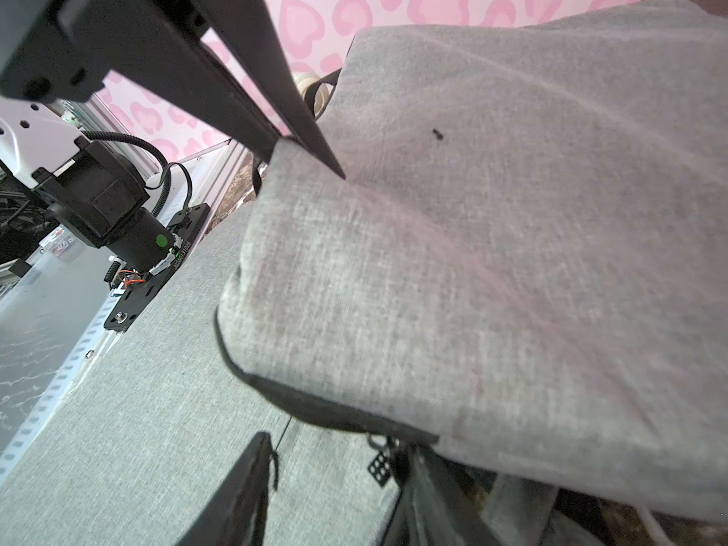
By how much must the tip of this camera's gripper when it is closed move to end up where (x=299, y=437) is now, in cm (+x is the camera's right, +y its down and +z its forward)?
(-2.7, 3.2, 6.8)

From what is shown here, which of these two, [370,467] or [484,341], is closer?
[484,341]

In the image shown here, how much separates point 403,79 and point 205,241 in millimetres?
252

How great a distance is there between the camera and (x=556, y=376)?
0.07 metres

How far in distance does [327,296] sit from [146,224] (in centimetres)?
37.7

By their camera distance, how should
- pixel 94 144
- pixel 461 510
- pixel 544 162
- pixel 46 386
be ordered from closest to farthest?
pixel 461 510 → pixel 544 162 → pixel 94 144 → pixel 46 386

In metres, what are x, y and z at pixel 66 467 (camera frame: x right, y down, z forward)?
(-0.214, 0.130, 0.199)

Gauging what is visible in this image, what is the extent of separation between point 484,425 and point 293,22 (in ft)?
1.87

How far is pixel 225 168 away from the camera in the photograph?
0.52 meters

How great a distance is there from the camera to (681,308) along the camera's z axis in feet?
0.30

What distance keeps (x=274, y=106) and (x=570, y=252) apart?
0.10 meters

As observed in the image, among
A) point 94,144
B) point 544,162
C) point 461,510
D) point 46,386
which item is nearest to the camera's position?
point 461,510

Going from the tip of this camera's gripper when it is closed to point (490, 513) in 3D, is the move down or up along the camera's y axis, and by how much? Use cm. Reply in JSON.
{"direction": "down", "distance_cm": 3.2}

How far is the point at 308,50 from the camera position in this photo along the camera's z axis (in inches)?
19.19

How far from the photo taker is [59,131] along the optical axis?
269 millimetres

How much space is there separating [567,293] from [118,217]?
1.319 ft

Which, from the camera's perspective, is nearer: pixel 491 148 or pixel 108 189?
pixel 491 148

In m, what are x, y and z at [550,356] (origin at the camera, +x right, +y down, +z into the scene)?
(0.042, 0.018, 0.075)

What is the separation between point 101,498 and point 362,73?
0.30 m

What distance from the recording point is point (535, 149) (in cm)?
13.9

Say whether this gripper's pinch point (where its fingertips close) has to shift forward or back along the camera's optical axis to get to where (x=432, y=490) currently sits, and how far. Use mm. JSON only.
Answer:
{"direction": "back", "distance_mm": 22}

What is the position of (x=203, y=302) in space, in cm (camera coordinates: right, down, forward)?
(-14.1, 2.4, 25.5)

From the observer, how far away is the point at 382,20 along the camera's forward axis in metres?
0.46

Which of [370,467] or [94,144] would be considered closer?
[370,467]

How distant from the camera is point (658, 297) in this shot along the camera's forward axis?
0.09 meters

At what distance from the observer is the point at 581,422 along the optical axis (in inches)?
2.77

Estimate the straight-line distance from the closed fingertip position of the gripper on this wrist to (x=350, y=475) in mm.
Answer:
65
